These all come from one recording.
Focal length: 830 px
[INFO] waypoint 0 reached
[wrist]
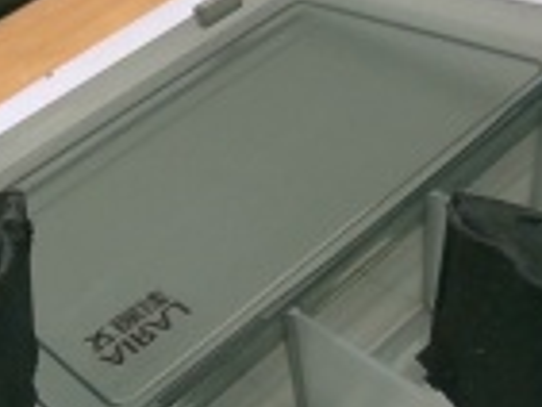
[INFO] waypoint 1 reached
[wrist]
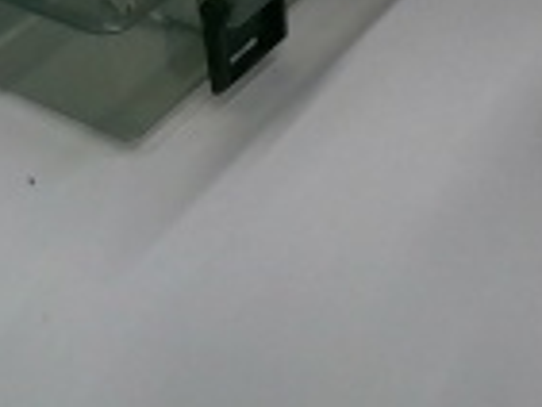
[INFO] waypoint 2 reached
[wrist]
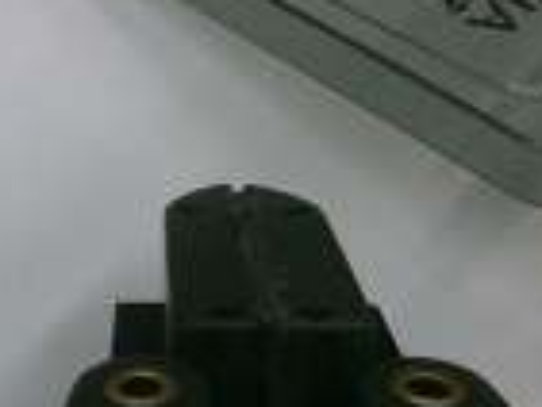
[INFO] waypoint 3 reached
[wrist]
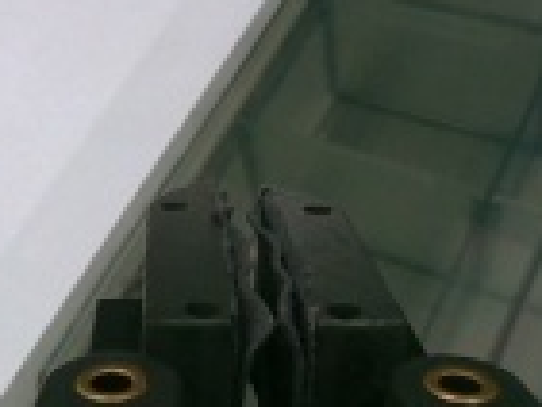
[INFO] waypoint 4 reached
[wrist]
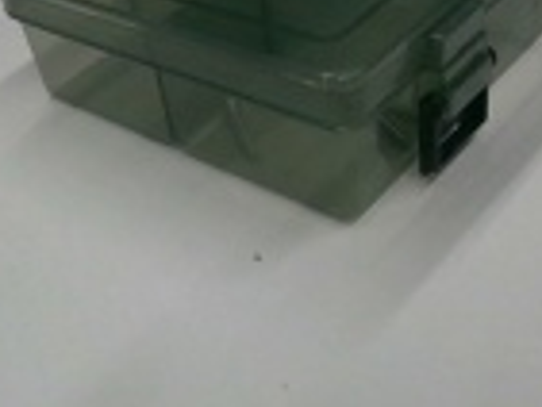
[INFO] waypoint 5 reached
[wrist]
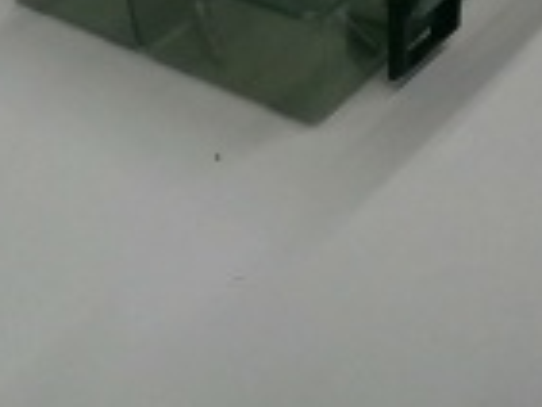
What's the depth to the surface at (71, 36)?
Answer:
25.9 cm.
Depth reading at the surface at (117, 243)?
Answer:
19.2 cm.
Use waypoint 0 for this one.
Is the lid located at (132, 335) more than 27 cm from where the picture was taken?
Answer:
No.
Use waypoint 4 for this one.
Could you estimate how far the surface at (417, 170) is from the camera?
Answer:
23.6 cm.
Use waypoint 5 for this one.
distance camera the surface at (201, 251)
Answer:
18.9 cm.
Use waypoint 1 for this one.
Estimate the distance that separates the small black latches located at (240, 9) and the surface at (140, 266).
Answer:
6.4 cm.
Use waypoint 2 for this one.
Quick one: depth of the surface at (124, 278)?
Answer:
12.9 cm.
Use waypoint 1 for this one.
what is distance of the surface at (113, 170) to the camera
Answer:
19.4 cm.
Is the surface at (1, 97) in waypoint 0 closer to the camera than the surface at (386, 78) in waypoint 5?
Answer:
No.
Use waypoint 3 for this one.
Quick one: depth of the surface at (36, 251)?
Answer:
25.3 cm.
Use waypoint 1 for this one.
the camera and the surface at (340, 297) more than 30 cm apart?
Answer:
No.
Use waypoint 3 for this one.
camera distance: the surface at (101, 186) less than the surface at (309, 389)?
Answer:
No.
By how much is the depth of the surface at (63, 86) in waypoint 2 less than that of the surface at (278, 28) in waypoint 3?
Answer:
8.3 cm.
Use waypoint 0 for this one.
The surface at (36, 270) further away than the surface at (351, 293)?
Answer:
Yes.
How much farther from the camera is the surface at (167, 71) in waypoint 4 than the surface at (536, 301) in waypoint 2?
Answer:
9.8 cm.
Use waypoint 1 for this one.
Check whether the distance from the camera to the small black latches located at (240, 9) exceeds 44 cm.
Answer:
No.
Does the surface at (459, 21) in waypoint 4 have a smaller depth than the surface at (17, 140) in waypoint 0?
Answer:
Yes.
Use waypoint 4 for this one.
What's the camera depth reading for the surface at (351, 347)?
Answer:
19.3 cm.
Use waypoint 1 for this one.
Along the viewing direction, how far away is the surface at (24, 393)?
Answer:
14.9 cm.
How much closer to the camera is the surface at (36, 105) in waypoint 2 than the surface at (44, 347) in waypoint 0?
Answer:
7.1 cm.
